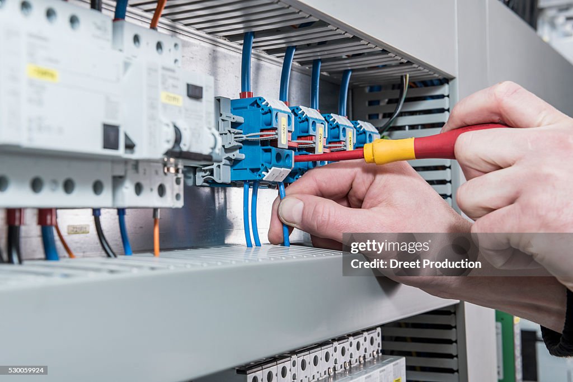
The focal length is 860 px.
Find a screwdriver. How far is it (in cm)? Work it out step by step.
Pixel: (401, 147)
Opposite edges: (296, 161), (504, 125)
Apparent size = √((504 − 296)² + (161 − 125)²) = 211 px
True size ≈ 15.0 cm
Distance from the camera = focal length × true size ÷ apparent size = 860 × 15.0 ÷ 211 = 61.1 cm
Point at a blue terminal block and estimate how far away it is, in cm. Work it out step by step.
Pixel: (262, 140)
Opposite edges: (261, 97), (263, 180)
Apparent size = √((263 − 261)² + (180 − 97)²) = 83 px
True size ≈ 6.2 cm
Distance from the camera = focal length × true size ÷ apparent size = 860 × 6.2 ÷ 83 = 64.2 cm
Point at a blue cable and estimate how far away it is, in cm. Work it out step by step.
Pixel: (284, 225)
Opposite edges: (280, 182), (286, 246)
Apparent size = √((286 − 280)² + (246 − 182)²) = 64 px
True size ≈ 5.1 cm
Distance from the camera = focal length × true size ÷ apparent size = 860 × 5.1 ÷ 64 = 68.5 cm
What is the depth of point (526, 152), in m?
0.544
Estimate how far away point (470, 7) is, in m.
0.890
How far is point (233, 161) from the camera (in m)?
0.647
